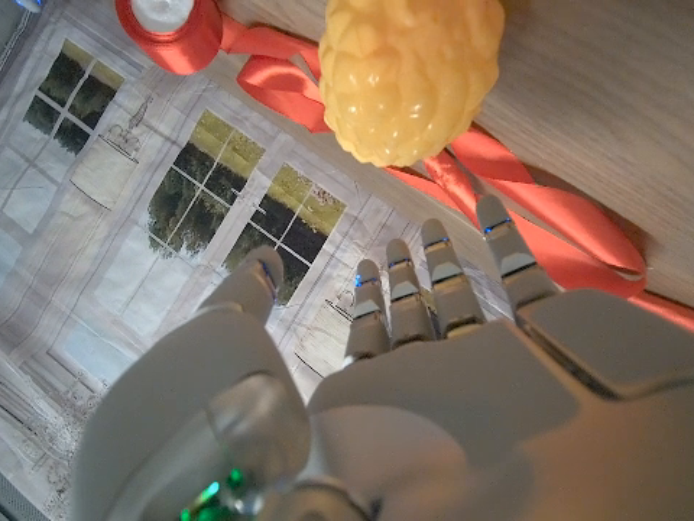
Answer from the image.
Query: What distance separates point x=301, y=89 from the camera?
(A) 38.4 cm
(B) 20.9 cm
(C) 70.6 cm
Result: (A) 38.4 cm
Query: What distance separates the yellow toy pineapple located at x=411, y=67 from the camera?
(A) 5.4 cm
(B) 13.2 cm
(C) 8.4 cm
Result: (B) 13.2 cm
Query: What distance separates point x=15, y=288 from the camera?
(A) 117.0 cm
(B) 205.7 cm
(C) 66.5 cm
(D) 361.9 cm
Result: (C) 66.5 cm
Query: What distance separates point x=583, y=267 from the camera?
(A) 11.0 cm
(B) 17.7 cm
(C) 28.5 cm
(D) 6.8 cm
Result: (C) 28.5 cm
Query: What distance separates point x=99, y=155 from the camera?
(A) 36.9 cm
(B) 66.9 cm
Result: (B) 66.9 cm
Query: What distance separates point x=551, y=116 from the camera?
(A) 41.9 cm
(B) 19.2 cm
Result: (B) 19.2 cm
